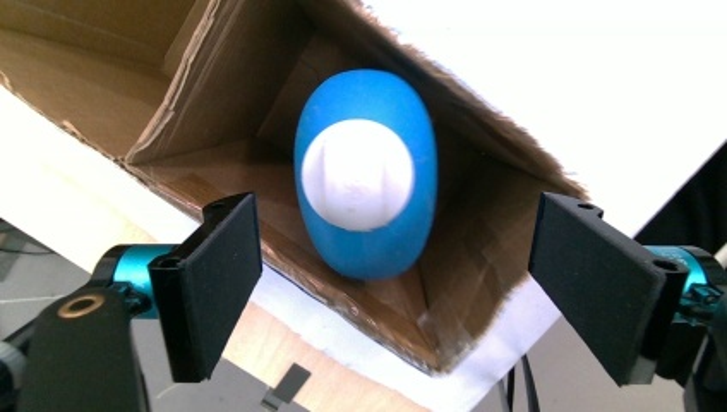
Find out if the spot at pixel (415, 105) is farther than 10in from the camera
no
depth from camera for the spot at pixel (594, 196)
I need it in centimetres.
29.5
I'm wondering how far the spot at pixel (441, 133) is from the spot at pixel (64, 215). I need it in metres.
0.343
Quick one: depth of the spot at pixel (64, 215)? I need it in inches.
13.2
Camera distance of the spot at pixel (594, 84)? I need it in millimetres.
277
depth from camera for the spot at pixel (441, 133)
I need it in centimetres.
28.9
